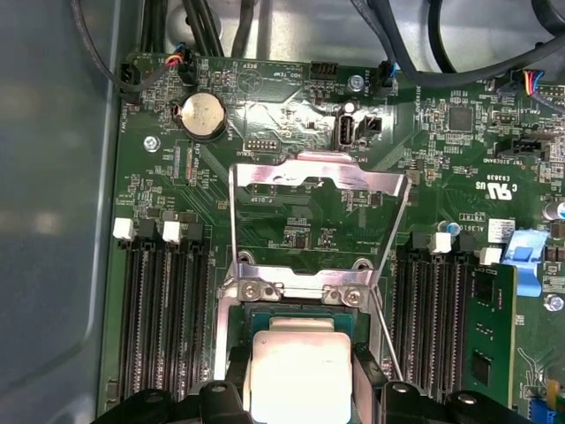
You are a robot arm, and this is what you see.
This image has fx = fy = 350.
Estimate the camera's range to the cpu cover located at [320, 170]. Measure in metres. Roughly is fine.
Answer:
0.16
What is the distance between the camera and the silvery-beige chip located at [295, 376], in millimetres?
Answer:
147
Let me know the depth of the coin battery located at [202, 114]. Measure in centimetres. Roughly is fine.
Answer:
16
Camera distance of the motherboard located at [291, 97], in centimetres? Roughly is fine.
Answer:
17
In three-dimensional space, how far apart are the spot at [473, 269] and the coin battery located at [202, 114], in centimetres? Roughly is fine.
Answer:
14
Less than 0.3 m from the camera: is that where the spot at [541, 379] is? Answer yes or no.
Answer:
yes
